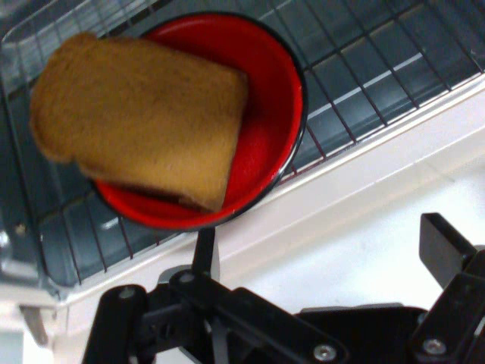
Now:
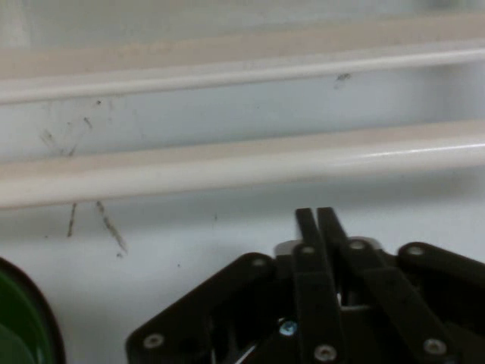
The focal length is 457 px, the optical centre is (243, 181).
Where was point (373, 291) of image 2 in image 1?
on the gripper
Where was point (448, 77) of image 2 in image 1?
out of view
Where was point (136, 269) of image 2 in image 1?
out of view
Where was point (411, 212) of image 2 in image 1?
out of view
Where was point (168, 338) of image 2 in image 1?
on the gripper
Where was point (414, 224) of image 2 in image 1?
out of view
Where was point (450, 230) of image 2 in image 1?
out of view
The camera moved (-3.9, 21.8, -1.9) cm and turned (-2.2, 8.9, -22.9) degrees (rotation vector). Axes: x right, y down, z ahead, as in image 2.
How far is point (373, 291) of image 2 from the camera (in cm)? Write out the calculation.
Same point in image 1: it moves with the camera, so can't triangulate
Depth ≈ 11.4 cm
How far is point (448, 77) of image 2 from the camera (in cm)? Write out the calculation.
Same point in image 1: out of view, so can't triangulate
Depth ≈ 33.3 cm
